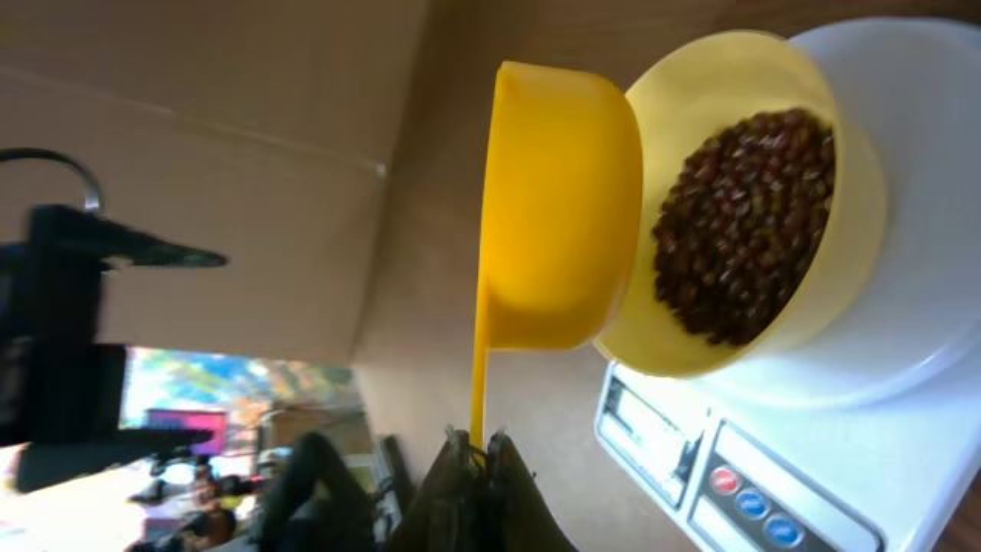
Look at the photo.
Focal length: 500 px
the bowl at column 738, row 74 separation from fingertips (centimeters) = 16
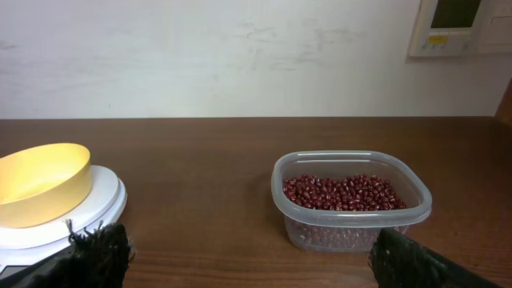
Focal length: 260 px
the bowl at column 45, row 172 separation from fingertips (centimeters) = 37
